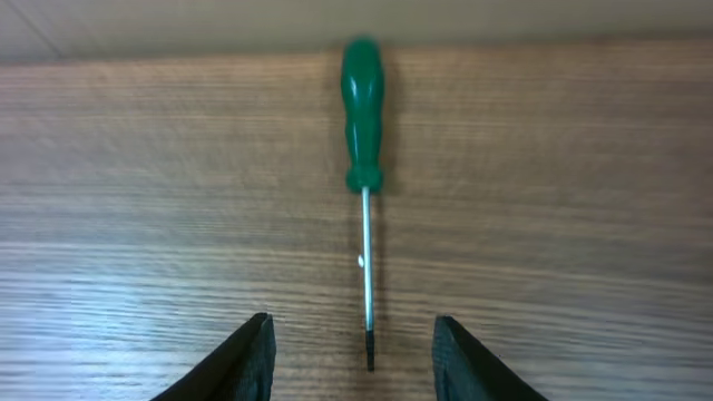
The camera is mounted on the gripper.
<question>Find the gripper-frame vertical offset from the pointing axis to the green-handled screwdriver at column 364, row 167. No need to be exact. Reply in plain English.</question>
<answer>In the gripper's frame, the vertical correction needed to align with the green-handled screwdriver at column 364, row 167 is 2 cm up.</answer>
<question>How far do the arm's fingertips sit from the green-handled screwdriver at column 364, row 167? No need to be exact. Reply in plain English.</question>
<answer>The green-handled screwdriver at column 364, row 167 is located 7 cm from the end effector's fingertips.</answer>
